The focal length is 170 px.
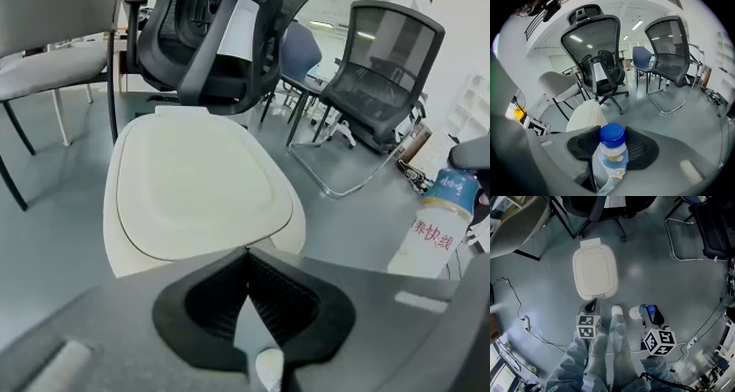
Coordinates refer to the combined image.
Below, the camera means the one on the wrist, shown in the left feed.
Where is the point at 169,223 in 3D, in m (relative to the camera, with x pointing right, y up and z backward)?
(-0.063, -0.025, -0.136)

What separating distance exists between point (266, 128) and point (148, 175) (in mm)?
1233

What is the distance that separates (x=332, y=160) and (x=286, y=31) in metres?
1.03

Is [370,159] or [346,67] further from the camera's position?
[370,159]

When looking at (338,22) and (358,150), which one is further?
(338,22)

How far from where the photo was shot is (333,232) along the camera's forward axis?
74.9cm

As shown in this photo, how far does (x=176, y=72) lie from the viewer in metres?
0.34

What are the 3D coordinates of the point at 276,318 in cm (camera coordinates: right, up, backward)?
(1.8, -7.3, -8.9)

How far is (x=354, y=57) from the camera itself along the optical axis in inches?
24.04

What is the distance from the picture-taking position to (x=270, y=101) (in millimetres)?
1150

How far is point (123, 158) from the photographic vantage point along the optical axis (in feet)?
0.54

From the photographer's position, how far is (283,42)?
824 mm

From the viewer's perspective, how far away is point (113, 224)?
4.73 inches

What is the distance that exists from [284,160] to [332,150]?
2.145ft

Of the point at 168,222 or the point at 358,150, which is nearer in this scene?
the point at 168,222

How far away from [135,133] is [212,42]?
12.53 inches

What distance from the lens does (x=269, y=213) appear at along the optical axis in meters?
0.17
